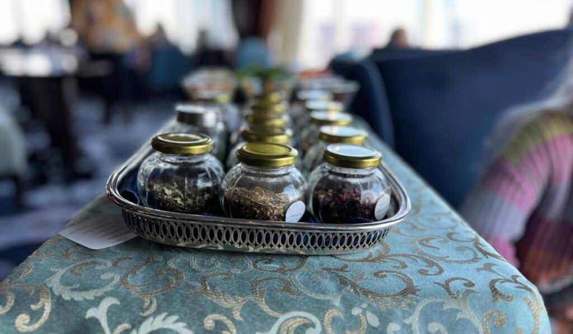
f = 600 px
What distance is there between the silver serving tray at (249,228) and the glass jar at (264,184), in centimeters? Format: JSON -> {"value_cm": 4.8}
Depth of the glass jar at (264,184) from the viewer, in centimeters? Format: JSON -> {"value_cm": 57.1}
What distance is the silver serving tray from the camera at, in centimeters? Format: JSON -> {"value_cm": 54.7}
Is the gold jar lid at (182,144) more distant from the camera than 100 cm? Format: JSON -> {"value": false}
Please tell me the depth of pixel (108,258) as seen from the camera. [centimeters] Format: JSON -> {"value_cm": 54.7}
